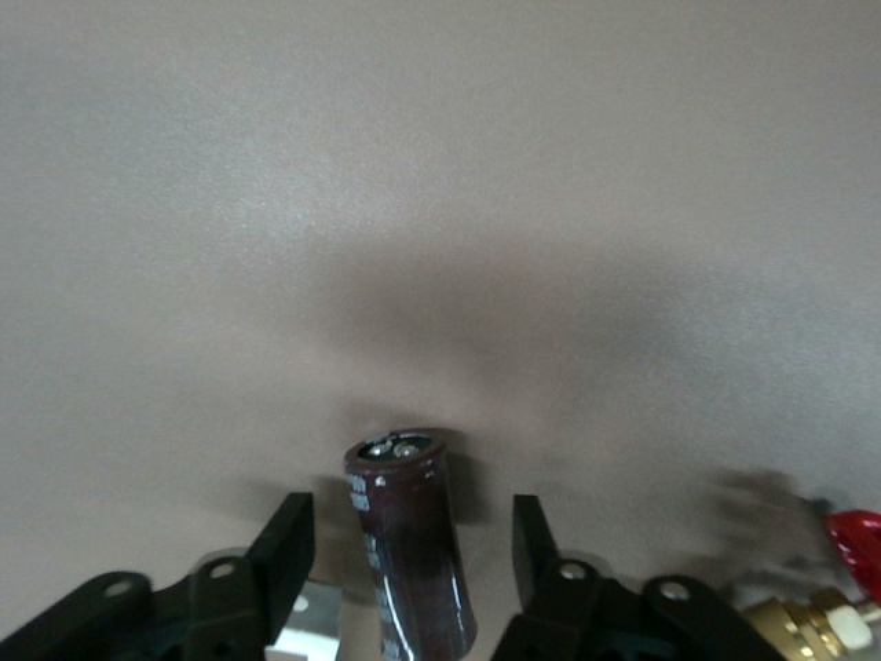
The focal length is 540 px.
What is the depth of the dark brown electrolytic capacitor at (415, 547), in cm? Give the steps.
True size ≈ 2.5 cm
Edges: (367, 556), (457, 540)
Size in the image = √((457 − 367)² + (556 − 540)²) = 91 px
Depth = focal length × true size ÷ size in the image = 540 × 2.5 ÷ 91 = 14.8 cm
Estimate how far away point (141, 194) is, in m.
0.15
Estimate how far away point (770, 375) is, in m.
0.16
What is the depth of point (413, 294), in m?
0.16
